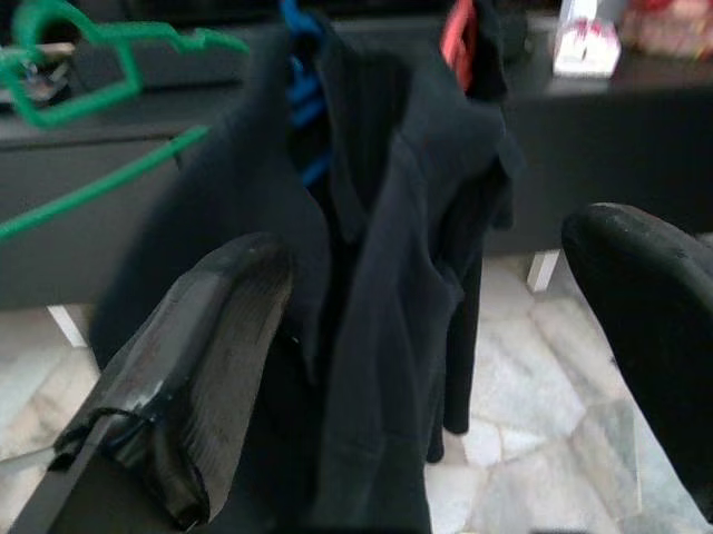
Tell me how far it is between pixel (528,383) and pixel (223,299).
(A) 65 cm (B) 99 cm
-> (B)
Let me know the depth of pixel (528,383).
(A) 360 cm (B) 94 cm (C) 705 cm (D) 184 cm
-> (B)
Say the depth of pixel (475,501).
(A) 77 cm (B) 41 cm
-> (A)
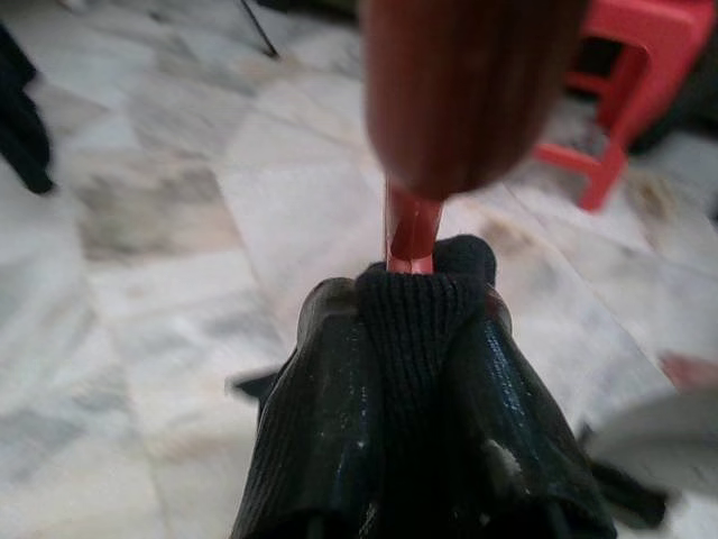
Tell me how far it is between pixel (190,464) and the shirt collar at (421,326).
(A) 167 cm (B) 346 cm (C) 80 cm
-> (C)
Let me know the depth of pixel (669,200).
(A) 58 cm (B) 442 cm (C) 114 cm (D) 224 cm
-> (C)
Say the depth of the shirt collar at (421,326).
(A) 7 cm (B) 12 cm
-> (A)
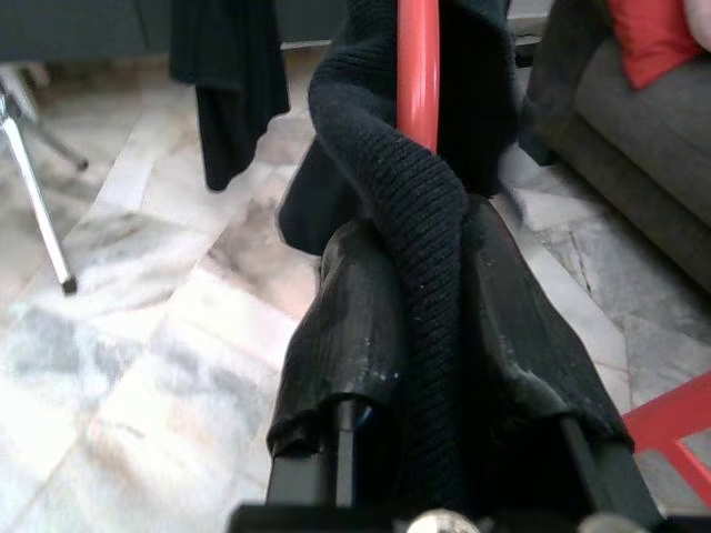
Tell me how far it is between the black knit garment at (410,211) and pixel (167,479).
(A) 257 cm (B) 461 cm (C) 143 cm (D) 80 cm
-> (D)
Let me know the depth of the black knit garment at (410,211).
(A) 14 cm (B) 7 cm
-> (B)
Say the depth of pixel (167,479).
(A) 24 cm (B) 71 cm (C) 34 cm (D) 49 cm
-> (B)
